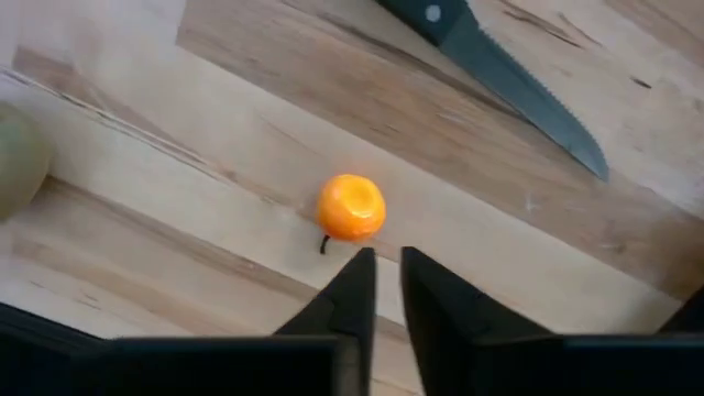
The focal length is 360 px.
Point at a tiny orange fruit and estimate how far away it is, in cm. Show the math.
Pixel: (352, 207)
Edges: (316, 215), (386, 207)
Apparent size = sqrt((386 - 316)^2 + (215 - 207)^2) = 70 px
True size: about 3.2 cm
Depth = focal length * true size / apparent size = 360 * 3.2 / 70 = 16.5 cm
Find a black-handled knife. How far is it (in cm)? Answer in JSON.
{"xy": [496, 66], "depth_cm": 15.2}
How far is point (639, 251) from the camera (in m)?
0.190
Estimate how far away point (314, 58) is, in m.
0.160
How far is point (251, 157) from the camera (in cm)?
17.6
